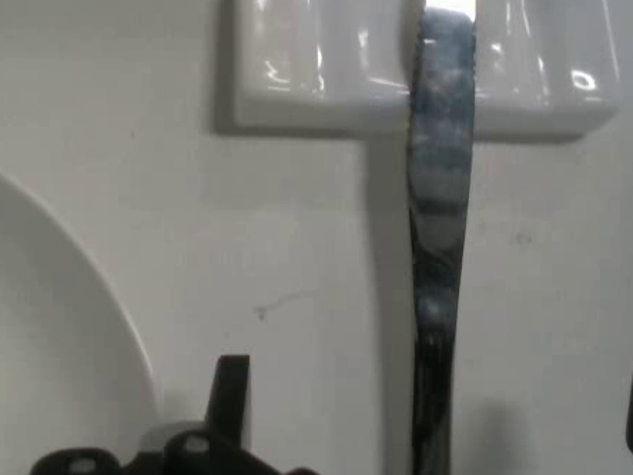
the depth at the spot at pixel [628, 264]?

9.7 inches

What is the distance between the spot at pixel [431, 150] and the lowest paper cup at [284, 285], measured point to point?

The camera can't see the lowest paper cup from here.

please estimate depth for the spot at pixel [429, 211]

9.0 inches

